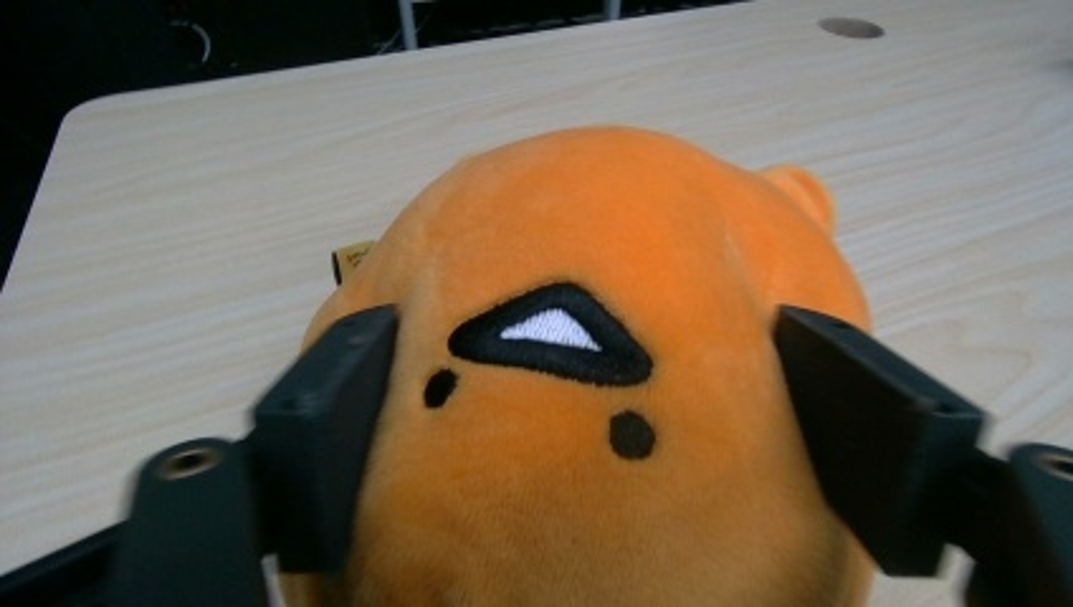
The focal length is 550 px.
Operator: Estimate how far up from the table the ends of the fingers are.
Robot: 6.9 centimeters.
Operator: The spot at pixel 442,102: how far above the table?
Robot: 0.0 centimeters.
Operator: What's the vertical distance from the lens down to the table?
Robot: 15.4 centimeters.
